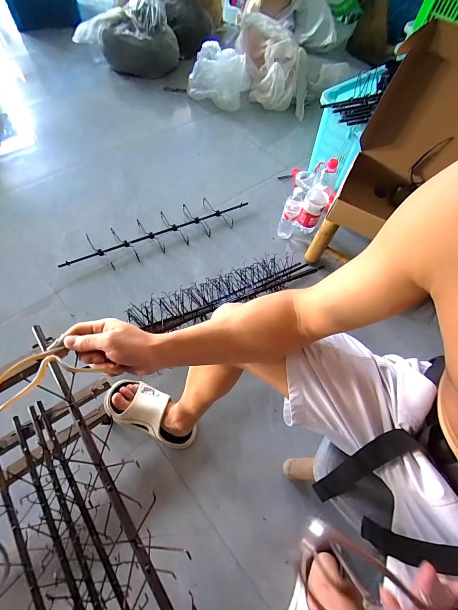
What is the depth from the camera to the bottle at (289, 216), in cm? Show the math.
Edge pixels: (298, 187), (282, 239)
Actual size across the view ≈ 18.9 cm
Size in pixels = sqrt((298 - 282)^2 + (239 - 187)^2) = 54 px
Focal length ≈ 280 px
Distance = focal length * actual size / size in pixels = 280 * 18.9 / 54 = 98.0 cm
